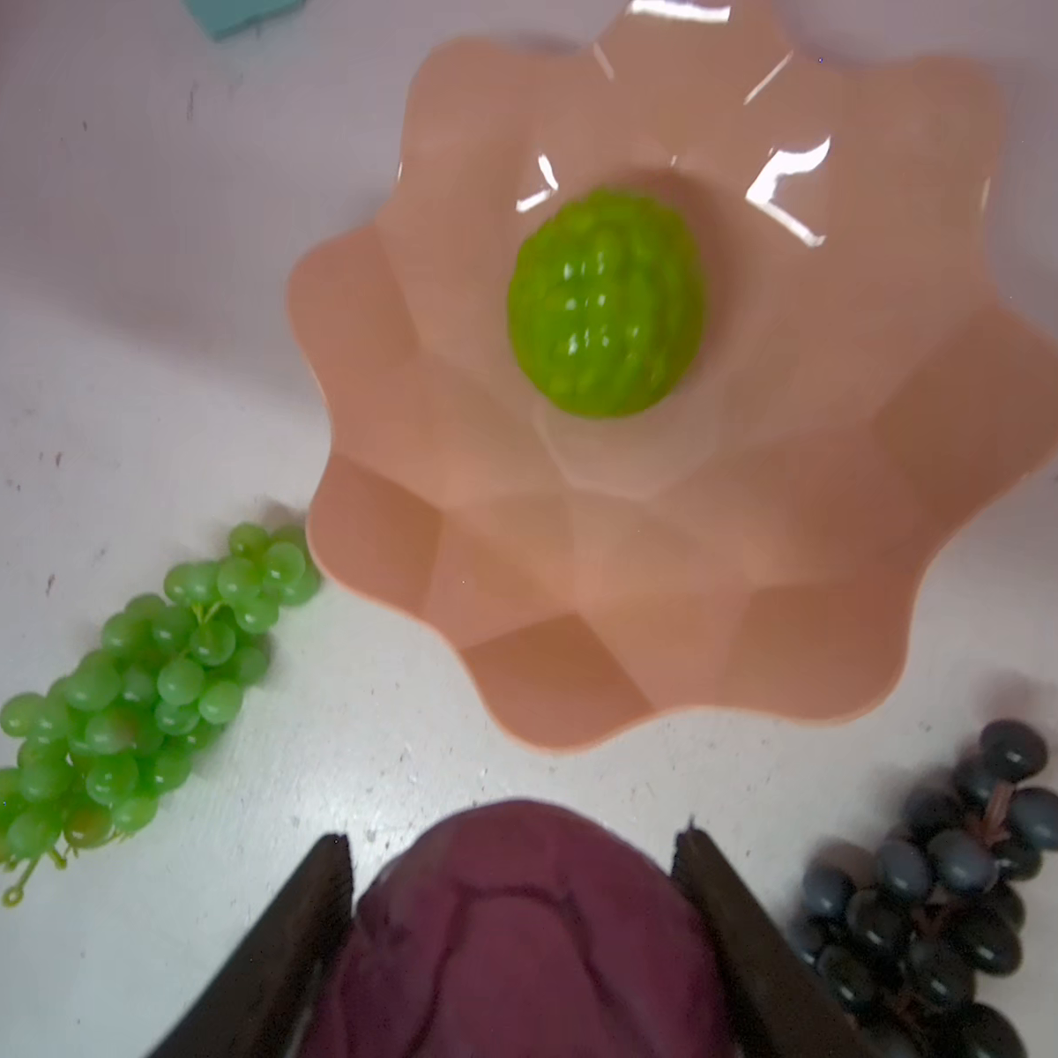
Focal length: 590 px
Reading the picture as a north-up map, is the cut-off mauve ball located at (525,942) further south than the lime-green ball located at (607,284)? Answer: yes
If the items were listed from top to bottom as they appear in the image, would the cut-off mauve ball located at (525,942) come before the lime-green ball located at (607,284)? Answer: no
If the lime-green ball located at (607,284) and the cut-off mauve ball located at (525,942) were towed in a line straight toward the camera, would the lime-green ball located at (607,284) be in front? Answer: no
